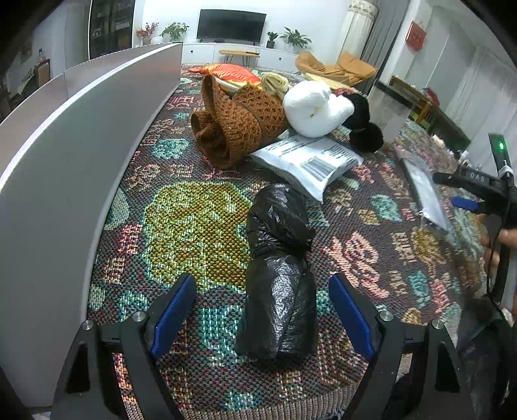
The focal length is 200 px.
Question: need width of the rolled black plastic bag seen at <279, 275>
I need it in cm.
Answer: 4.3 centimeters

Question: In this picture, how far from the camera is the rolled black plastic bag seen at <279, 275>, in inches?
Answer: 4.5 inches

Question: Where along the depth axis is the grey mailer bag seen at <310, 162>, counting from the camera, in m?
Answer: 0.206 meters

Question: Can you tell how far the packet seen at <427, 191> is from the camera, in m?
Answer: 0.288 meters

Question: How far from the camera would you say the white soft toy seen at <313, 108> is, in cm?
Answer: 20.5 centimeters

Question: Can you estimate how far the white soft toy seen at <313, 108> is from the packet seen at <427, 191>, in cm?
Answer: 28.4 centimeters

